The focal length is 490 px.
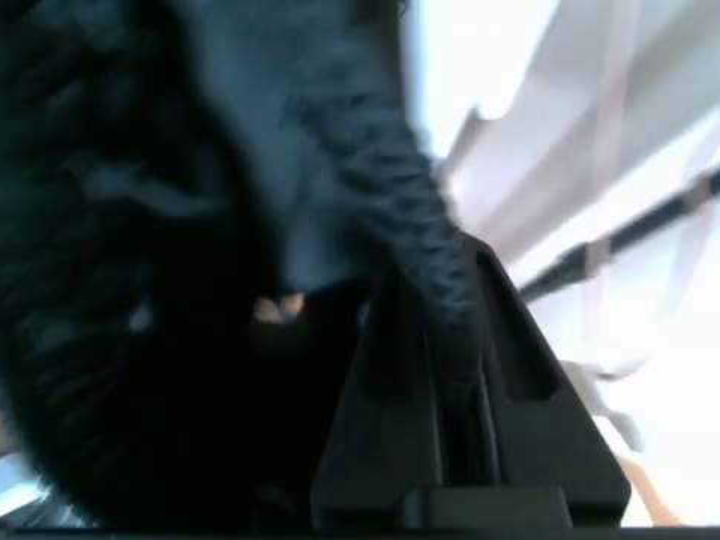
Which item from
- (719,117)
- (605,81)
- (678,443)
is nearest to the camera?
(719,117)

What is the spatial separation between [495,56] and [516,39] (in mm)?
32

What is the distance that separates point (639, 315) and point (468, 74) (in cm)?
50.5

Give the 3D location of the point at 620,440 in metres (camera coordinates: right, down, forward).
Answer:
(0.657, 0.430, 1.167)

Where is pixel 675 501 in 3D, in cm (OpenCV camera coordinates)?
(82.0, 60.3, 118.3)

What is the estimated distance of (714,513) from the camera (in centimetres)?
108.7

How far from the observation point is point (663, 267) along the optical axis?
0.699 metres

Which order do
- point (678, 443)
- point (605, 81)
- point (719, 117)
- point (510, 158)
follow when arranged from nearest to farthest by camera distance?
point (719, 117) < point (605, 81) < point (510, 158) < point (678, 443)

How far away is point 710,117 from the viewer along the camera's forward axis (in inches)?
18.59

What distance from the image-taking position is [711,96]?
46.4cm

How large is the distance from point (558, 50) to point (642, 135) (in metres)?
0.144

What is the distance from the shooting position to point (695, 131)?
1.615ft

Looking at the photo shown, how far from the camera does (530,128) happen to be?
2.267 feet

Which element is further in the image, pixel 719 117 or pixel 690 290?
pixel 690 290

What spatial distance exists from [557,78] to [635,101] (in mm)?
99

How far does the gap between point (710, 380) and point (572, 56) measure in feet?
1.990

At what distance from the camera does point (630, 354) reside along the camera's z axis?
89.3 centimetres

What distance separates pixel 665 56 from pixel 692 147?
105 millimetres

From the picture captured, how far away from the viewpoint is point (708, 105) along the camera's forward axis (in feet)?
1.536

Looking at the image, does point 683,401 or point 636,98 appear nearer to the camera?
point 636,98

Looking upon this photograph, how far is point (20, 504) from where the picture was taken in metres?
0.762

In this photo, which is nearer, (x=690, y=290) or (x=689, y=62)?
(x=689, y=62)

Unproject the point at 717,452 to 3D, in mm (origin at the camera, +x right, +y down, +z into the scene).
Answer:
(723, 369, 914)
